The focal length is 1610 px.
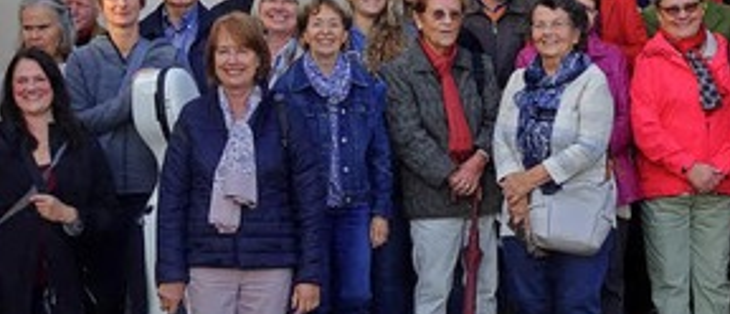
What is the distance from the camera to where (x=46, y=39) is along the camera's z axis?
6682 millimetres

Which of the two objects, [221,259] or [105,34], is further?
[105,34]

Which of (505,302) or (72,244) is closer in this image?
(72,244)

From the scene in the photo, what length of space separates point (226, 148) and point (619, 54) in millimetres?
1927

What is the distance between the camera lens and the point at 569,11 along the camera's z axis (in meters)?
6.22

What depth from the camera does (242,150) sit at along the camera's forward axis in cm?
554

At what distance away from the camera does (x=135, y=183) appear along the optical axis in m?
6.35

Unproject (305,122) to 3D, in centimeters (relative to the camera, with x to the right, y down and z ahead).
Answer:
(-22, -13, 598)

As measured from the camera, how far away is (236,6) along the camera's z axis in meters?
7.15

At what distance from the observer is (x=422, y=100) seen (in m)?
6.50

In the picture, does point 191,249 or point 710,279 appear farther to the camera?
point 710,279

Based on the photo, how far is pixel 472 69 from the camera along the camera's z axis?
21.7 ft

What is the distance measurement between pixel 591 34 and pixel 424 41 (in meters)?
0.76

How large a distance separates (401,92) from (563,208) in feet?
2.84

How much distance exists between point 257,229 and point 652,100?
1916mm

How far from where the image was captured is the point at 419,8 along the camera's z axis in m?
6.57

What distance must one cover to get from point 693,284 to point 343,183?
1.67m

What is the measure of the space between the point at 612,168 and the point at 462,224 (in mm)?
654

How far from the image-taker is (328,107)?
627 cm

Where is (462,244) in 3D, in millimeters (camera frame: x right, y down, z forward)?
(403, 362, 6629)

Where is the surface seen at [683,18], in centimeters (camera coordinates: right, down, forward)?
(130, -57, 650)
